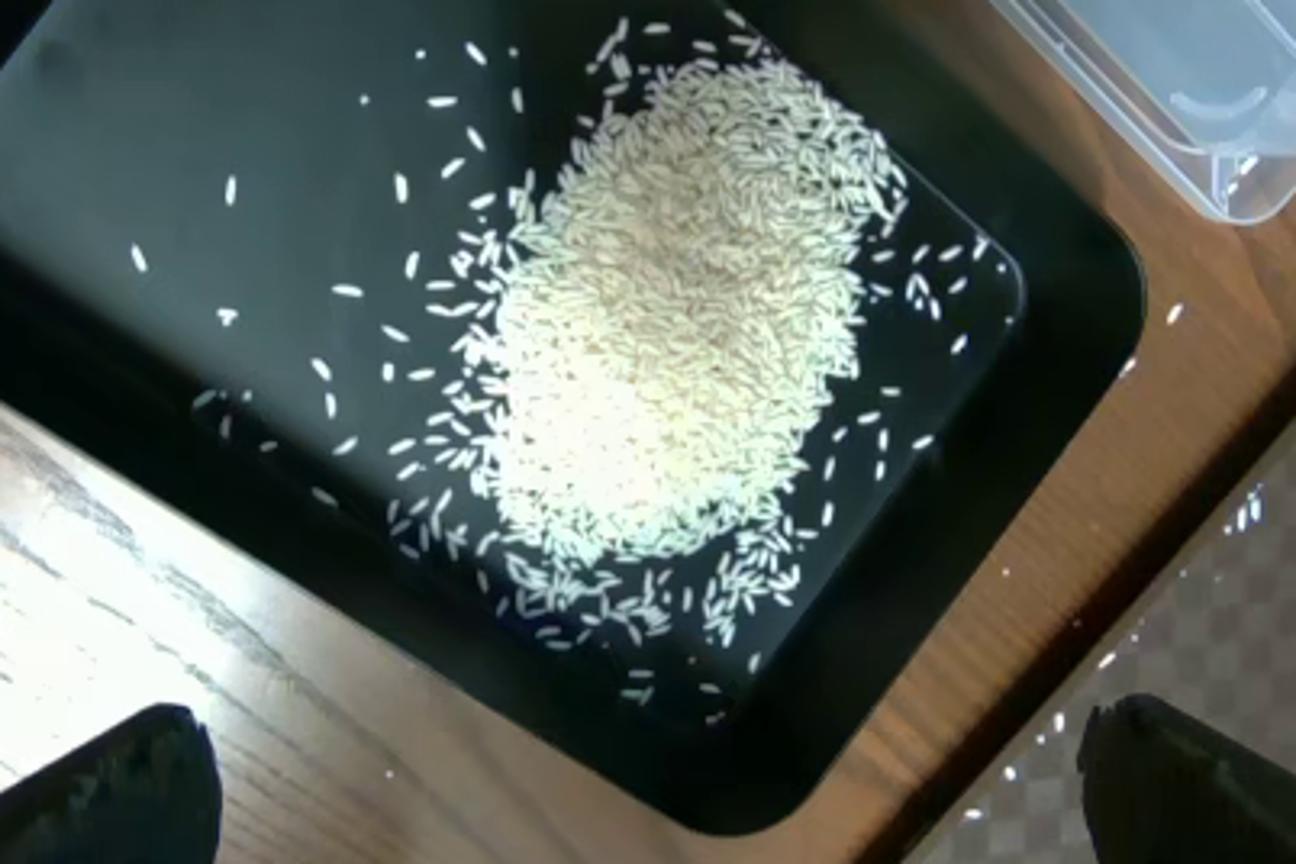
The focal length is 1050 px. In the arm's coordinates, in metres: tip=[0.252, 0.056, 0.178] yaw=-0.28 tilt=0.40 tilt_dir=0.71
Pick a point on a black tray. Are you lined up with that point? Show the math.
Black tray: pixel (101, 56)
Spot straight below the gripper: (476, 428)
Offset right in the picture: about -0.087 m
Offset up in the picture: about 0.092 m
Picture right, in the arm's axes = (cos(yaw), sin(yaw)) = (cos(-0.28), sin(-0.28)) = (0.961, -0.276)
Picture up, in the arm's axes = (-sin(yaw), cos(yaw)) = (0.276, 0.961)
Move = offset right * picture right + offset up * picture up = -0.087 * (0.961, -0.276) + 0.092 * (0.276, 0.961) = (-0.058, 0.112) m
Goal = tip + move = (0.252, 0.056) + (-0.058, 0.112) = (0.194, 0.168) m
Distance to move = sqrt((-0.058)^2 + 0.112^2) = 0.126 m
Lined up (within 0.02 m)? 0.126 >= 0.02, so no
